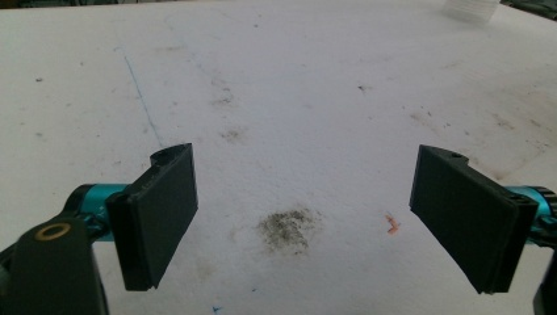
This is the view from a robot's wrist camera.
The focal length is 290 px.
Between the surface at [117, 176] and the surface at [195, 43], what's the distance, in mm? Tell me briefly.
Approximately 175 millimetres.
Between the surface at [485, 97] and the surface at [242, 261], what's the distance, in mm? Tell me briefly.
Approximately 266 millimetres.
Between the surface at [226, 277] and the surface at [276, 231], what's the distance, in mm? Tell me briefly.
Approximately 32 millimetres.
From where this photo was taken, how far away is the surface at [485, 97], in mm? Answer in a sentence.
I'd estimate 260 millimetres.
Give me the range from the camera to the surface at [195, 43]. Use mm. Tell me briefly.
278 millimetres or so.
Does the surface at [117, 176] or the surface at [226, 277] sit farther from the camera? Tell me briefly.
Farther: the surface at [117, 176]
Need depth of the surface at [288, 268] from the camera. Use mm. Answer in a sentence.
It's about 127 millimetres away.
